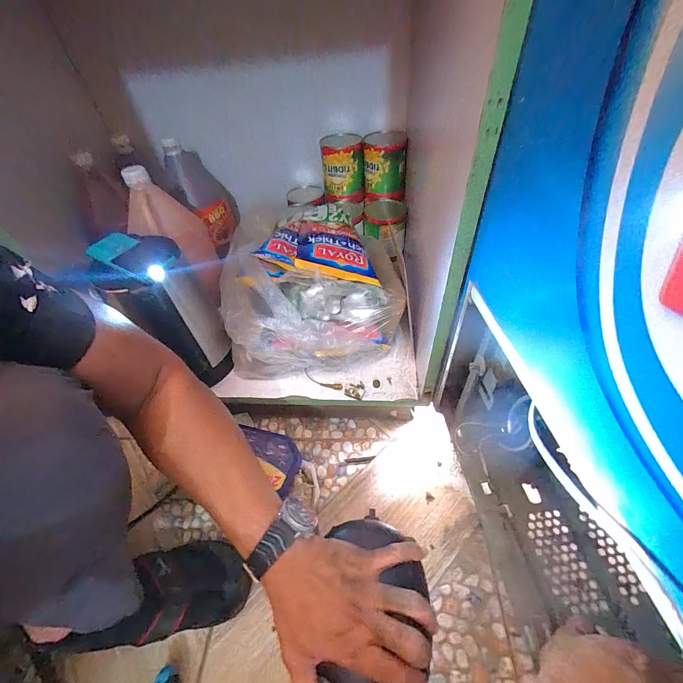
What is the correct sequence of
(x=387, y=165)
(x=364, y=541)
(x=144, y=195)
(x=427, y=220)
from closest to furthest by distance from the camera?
(x=364, y=541), (x=144, y=195), (x=387, y=165), (x=427, y=220)

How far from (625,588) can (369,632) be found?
0.32m

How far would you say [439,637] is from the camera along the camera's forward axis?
42.9 cm

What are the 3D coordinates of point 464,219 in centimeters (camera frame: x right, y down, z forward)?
(11.9, -11.7, 31.0)

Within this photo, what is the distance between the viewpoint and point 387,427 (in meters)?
0.64

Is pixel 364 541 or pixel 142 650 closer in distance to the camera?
pixel 364 541

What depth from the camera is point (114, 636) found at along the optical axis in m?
0.42

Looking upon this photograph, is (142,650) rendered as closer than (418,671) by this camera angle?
No

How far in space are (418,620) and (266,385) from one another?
40.4 centimetres

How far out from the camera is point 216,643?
1.437 feet

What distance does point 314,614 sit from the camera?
0.29 metres

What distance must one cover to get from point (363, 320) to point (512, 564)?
1.276 ft

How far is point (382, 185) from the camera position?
779mm

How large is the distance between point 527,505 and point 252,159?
116.3 centimetres

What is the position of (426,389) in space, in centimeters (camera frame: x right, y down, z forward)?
(13.4, 7.5, 50.9)

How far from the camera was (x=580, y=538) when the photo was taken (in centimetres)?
40.8

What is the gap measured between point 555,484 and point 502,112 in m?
0.46

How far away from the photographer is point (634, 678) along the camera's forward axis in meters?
0.26

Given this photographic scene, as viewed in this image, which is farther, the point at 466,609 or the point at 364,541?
the point at 466,609

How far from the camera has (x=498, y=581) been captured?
0.46m

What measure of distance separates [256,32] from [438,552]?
792 millimetres

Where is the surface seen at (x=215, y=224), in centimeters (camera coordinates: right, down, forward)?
(-31.8, -29.5, 81.3)

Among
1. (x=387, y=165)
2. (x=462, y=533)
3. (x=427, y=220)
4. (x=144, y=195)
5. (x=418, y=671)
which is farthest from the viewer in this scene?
(x=427, y=220)
